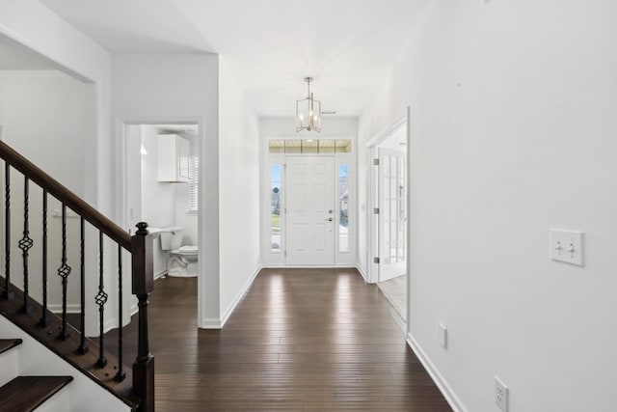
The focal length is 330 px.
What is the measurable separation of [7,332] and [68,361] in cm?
36

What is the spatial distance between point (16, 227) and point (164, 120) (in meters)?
1.90

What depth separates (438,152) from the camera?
2312 mm

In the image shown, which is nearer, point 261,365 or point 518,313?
point 518,313

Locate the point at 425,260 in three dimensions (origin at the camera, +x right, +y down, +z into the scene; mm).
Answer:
(906, 418, 2580)

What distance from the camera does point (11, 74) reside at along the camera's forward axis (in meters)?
3.39

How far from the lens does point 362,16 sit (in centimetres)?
263

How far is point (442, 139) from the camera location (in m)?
2.22

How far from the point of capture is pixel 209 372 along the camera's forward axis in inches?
95.7

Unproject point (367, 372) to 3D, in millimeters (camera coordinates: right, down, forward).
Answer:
(432, 1214, 2428)

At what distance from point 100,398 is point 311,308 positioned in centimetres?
237

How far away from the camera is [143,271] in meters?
1.82

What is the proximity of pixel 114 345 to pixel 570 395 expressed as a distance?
310 centimetres

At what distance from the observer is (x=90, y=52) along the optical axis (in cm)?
296

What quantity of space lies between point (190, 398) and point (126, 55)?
308 cm

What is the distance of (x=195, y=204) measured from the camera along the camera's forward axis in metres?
5.97

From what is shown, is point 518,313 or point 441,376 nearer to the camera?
point 518,313

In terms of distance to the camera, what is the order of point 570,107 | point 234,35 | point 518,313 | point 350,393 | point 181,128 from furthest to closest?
1. point 181,128
2. point 234,35
3. point 350,393
4. point 518,313
5. point 570,107

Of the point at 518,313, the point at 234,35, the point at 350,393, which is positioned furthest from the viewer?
the point at 234,35

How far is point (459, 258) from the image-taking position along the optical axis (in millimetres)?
1993

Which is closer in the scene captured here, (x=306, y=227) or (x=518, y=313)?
(x=518, y=313)

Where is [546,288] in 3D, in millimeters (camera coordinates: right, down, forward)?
(906, 316, 1271)

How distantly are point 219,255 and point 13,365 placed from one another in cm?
170
